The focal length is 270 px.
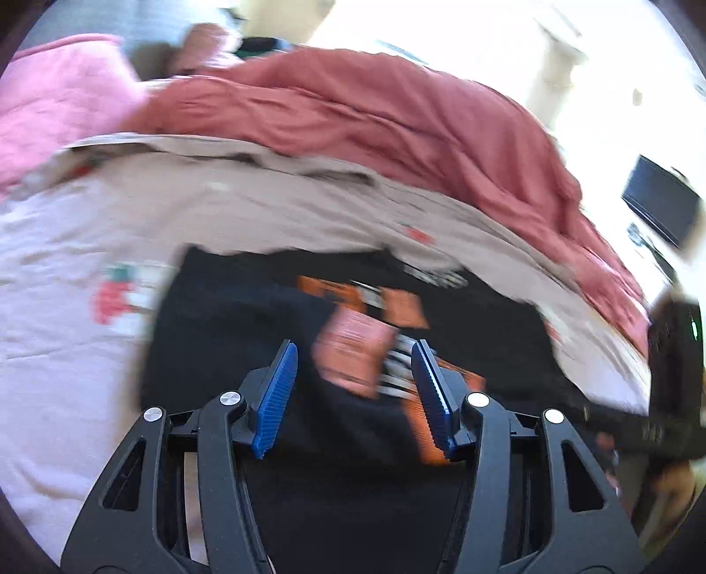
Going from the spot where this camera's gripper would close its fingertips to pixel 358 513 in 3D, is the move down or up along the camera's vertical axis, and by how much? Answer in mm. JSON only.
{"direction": "down", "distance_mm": 89}

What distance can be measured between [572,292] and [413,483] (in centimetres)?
76.4

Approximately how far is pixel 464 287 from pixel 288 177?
1.108 ft

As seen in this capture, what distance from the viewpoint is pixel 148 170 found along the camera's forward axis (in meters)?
0.295

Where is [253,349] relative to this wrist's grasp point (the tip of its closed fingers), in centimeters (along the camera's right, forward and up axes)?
(-6.4, 3.4, -0.9)

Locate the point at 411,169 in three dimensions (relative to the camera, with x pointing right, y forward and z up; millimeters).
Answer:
(141, 598, 268)

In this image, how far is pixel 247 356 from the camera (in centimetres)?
16.0

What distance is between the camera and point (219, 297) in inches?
7.39

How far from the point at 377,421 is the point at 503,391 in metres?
0.163

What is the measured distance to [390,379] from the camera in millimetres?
175

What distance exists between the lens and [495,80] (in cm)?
217.8

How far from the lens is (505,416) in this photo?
63mm

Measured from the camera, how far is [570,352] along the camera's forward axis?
34.2cm

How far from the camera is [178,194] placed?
289 millimetres

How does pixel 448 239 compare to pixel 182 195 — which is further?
pixel 448 239

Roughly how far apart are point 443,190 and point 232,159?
1.622ft

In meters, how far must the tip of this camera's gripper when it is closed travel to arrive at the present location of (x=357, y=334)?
0.062

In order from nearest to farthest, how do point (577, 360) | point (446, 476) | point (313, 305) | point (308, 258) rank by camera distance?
point (446, 476) < point (313, 305) < point (308, 258) < point (577, 360)

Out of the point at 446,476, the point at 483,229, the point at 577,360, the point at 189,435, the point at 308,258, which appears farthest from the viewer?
the point at 483,229

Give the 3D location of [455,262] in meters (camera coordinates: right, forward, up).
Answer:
(0.162, 0.408, 0.032)

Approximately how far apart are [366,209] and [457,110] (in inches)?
14.71

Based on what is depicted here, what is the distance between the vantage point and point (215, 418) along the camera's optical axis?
63 millimetres

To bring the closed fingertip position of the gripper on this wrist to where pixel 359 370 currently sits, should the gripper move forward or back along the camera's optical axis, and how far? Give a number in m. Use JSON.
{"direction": "forward", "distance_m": 0.041}

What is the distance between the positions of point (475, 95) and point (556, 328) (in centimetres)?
56.1

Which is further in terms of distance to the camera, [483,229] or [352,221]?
[483,229]

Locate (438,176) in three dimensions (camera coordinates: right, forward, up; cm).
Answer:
(21.2, 61.2, 26.0)

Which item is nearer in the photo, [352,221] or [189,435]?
[189,435]
